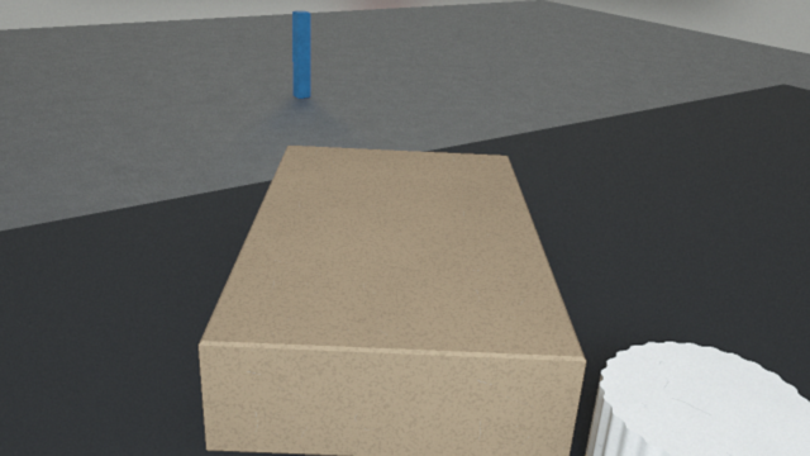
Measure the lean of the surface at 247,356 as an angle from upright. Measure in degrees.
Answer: 0°
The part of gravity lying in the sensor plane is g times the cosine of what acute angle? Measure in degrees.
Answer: 25°
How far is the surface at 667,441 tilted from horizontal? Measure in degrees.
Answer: 0°
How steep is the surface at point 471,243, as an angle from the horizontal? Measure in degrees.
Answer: 0°
